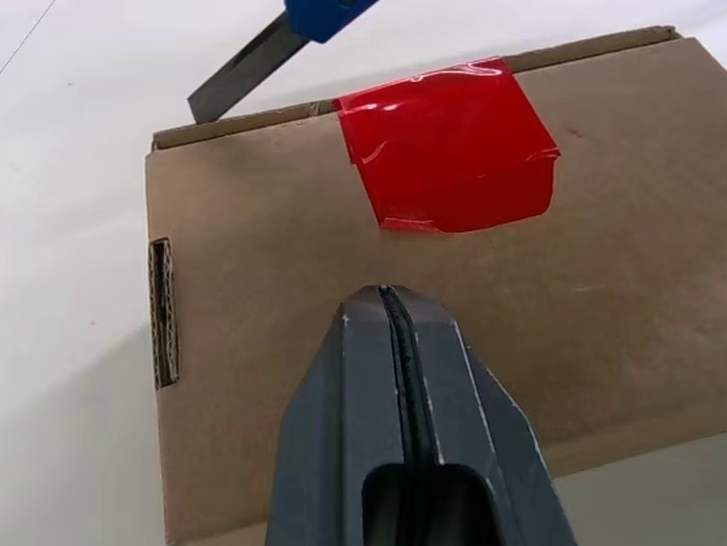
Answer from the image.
Query: I'm wondering how far the red tape at (450,145) is from pixel (354,139). Use inches. Don't use digits.
Result: one inch
Query: If you measured straight from the slim blue cutter at (321,8) to pixel (281,318) with a ruler, what would you get, in inches? Don't use digits.
Result: three inches
Query: I need to know: is pixel (255,324) over 2 inches from the camera? (yes/no)
Result: yes
Query: Could you estimate how far the slim blue cutter at (321,8) is from the camera, in inches? Don't use digits.
Result: five inches
Query: Along the viewing direction, how far away is the red tape at (450,145), in inches? Don't use digits.
Result: five inches
Query: I want to know how far pixel (354,139) is from the camera. Use inches. Don't use digits.
Result: five inches
Query: Please compute the straight-line distance between pixel (251,457) and pixel (595,319). Use inches. Don't use digits.
Result: three inches
Query: Tell me whether pixel (251,457) is closer to the camera than pixel (606,202). (yes/no)
Result: yes
